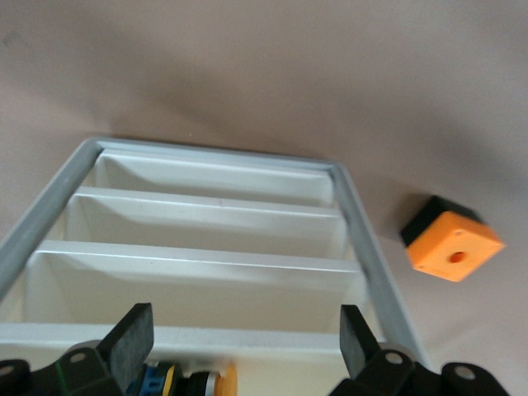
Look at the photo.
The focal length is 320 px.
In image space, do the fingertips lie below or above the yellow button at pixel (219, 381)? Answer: Above
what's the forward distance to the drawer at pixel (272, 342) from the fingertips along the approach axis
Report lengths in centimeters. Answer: 3.5 centimeters
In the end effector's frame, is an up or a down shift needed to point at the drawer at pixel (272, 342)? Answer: Down
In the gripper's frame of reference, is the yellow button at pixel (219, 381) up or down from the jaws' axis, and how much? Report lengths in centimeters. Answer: 6.0 centimeters down
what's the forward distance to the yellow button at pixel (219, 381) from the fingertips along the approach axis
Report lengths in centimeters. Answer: 3.9 centimeters
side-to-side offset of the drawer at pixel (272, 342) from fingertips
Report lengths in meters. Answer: 0.014 meters right
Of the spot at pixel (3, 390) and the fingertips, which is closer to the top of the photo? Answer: The fingertips
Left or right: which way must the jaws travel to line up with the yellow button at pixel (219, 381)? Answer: Left
